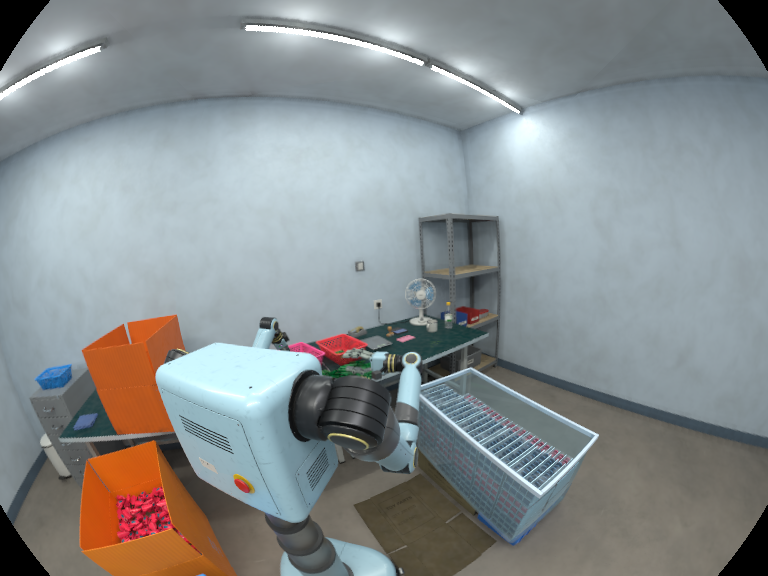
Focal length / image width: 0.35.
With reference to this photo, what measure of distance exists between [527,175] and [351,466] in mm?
2912

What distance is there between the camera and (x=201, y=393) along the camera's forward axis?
31.9 centimetres

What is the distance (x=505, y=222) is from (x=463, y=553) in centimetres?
276.9

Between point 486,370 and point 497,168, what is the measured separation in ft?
7.306

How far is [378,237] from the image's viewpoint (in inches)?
91.32

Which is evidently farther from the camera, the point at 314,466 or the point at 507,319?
the point at 507,319

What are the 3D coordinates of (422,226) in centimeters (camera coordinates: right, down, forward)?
(38.1, -60.8, 256.2)

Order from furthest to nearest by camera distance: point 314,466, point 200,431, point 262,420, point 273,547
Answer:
point 273,547 → point 314,466 → point 200,431 → point 262,420

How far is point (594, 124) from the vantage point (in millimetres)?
1430

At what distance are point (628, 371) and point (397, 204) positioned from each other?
8.600 feet

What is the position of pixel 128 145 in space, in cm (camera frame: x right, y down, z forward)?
(-189.9, -105.9, 110.3)

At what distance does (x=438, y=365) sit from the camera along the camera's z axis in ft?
9.324

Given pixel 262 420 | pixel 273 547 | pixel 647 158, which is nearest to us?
pixel 262 420

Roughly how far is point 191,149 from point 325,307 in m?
1.673

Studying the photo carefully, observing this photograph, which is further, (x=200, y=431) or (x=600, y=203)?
(x=600, y=203)

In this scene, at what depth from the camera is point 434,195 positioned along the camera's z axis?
102.48 inches

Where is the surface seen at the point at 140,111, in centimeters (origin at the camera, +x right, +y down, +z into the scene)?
(-186.9, -135.4, 108.3)

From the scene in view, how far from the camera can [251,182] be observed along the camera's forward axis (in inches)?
66.93

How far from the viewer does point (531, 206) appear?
7.231 ft

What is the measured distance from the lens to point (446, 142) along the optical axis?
103.31 inches

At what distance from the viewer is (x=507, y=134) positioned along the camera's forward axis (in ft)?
7.266

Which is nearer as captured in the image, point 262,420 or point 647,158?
point 262,420

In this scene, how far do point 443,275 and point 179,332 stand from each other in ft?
6.882
